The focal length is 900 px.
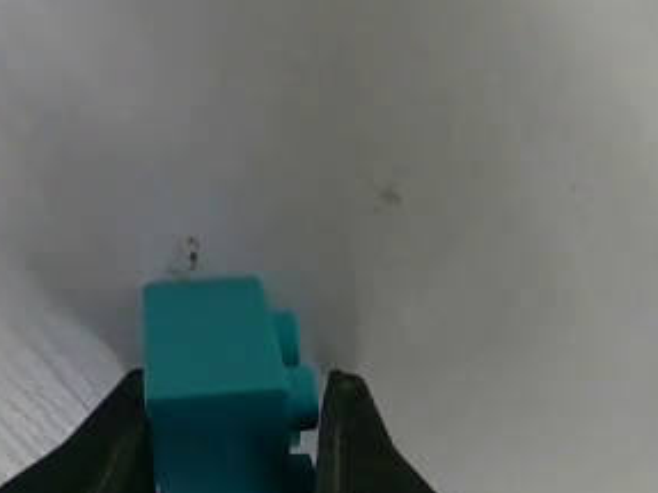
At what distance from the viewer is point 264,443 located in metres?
0.108

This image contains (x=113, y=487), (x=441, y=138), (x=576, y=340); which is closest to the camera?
(x=113, y=487)

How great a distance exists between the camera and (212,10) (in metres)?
0.125

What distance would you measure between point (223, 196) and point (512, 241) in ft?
0.158

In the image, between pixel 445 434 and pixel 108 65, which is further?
pixel 445 434

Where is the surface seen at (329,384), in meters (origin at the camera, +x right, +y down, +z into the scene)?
(0.000, 0.023, 0.148)

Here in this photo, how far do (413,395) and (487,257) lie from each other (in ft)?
0.093

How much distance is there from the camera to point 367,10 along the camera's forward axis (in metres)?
0.130

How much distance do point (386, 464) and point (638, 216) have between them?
0.072 meters

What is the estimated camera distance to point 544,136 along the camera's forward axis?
143 millimetres

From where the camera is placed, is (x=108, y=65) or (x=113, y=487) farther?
(x=108, y=65)

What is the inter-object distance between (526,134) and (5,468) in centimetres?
10.3

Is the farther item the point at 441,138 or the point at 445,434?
the point at 445,434

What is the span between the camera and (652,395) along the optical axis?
17.0 centimetres

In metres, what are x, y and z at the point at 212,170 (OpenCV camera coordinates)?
(-0.018, -0.011, 0.135)

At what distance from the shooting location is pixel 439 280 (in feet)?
0.495

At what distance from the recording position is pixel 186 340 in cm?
12.7

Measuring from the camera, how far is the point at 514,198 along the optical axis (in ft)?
0.481

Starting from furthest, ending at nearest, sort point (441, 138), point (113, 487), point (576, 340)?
point (576, 340), point (441, 138), point (113, 487)

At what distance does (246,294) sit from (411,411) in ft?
0.139

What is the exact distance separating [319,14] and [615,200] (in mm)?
58

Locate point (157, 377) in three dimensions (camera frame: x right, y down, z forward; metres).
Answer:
(-0.023, 0.017, 0.118)

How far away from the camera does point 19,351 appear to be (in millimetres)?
142
